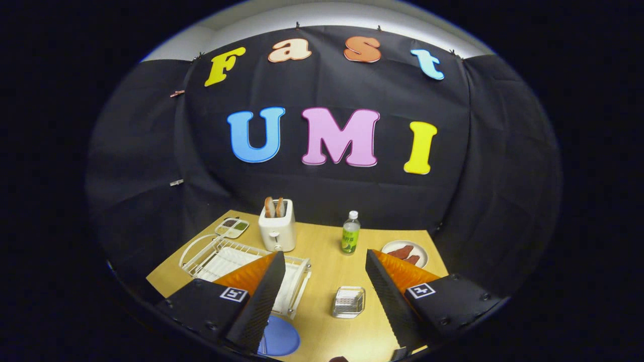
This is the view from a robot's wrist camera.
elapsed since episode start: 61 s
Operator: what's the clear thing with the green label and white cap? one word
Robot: bottle
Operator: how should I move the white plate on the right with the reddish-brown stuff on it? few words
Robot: keep it level, move slowly
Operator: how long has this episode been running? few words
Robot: 61 s
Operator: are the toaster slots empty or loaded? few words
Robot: loaded, slices sticking out
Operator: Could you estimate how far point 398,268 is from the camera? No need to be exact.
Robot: 10 cm
